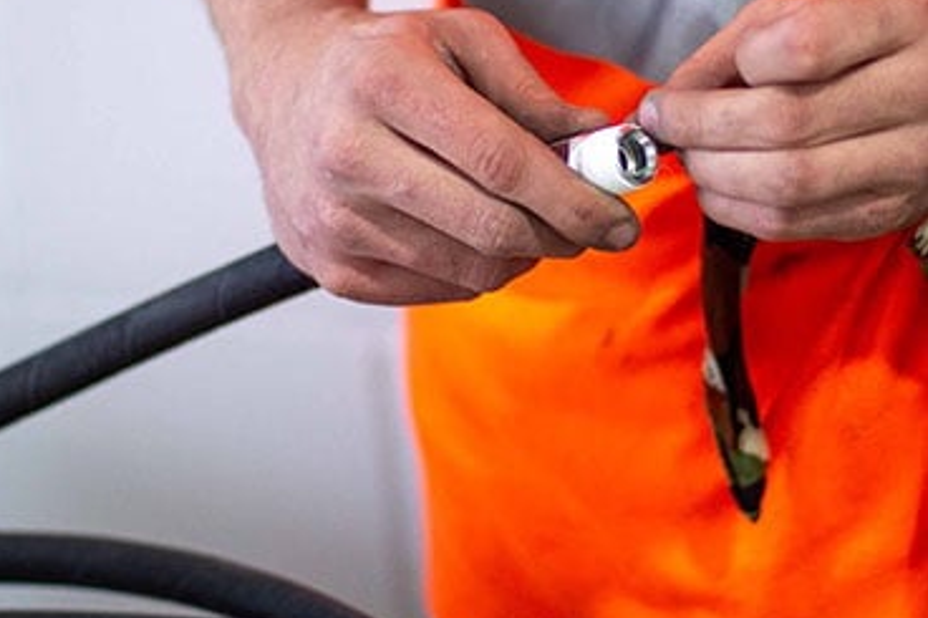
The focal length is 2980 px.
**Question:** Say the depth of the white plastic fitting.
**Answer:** 1.23 m.

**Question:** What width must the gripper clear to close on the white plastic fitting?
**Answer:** 0.03 m.

